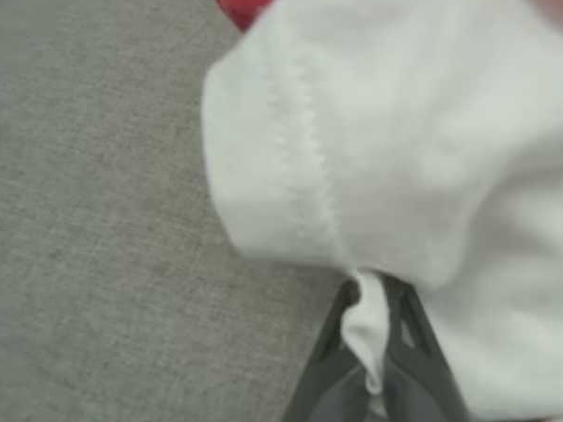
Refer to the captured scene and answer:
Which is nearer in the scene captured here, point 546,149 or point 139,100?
point 546,149

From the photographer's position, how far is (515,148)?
0.067 m

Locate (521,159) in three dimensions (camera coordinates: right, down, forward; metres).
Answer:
(0.037, -0.008, 0.068)

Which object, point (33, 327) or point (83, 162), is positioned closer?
point (33, 327)

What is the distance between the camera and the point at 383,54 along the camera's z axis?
0.230ft

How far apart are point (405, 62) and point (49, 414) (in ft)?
0.330

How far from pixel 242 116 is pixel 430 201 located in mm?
32

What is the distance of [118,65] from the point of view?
6.64 inches

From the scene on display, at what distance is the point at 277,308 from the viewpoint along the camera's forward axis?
10.5 centimetres

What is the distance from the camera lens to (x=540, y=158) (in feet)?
0.227

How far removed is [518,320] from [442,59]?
0.163ft

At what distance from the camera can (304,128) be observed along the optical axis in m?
0.070

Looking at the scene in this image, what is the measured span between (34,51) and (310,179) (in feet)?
0.500

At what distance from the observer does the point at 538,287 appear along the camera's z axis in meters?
0.080

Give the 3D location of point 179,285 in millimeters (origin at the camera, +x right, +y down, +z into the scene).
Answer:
(-24, 18, 114)

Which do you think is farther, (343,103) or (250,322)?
(250,322)

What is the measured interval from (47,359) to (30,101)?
9.1 cm

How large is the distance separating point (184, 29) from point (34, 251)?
9.3 centimetres

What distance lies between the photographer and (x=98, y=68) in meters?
0.170

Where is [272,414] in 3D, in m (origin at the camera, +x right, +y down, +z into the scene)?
(-0.002, 0.042, 0.093)

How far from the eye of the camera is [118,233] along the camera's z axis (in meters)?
0.126

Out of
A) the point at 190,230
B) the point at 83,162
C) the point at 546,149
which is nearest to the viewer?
the point at 546,149

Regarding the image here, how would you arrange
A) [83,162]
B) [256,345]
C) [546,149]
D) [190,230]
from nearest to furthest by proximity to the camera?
[546,149]
[256,345]
[190,230]
[83,162]
